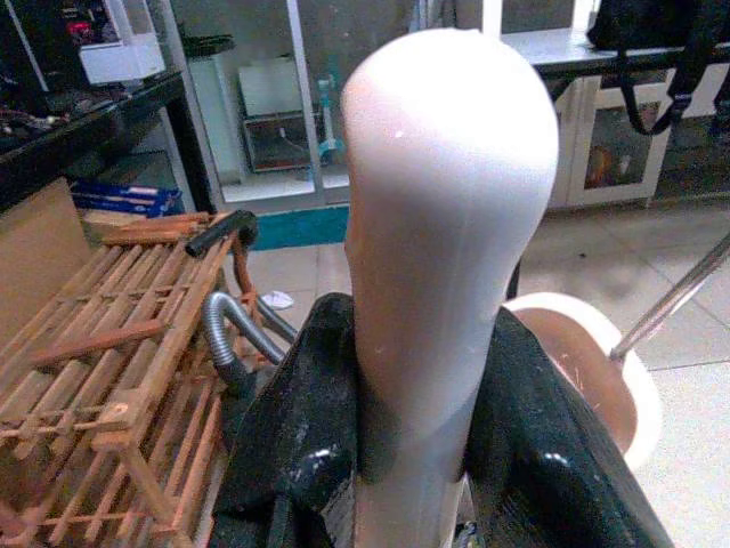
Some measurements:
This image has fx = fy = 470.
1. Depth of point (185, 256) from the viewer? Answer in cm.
84.4cm
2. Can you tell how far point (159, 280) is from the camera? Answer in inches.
30.3in
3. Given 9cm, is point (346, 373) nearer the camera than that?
Yes
